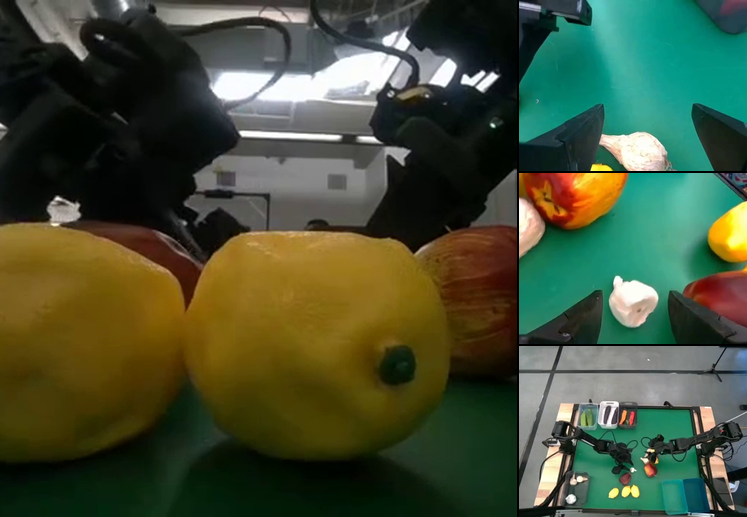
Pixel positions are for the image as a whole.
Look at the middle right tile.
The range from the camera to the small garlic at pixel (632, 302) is 11.9 cm.
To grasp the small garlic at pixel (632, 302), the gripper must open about 3.2 cm.
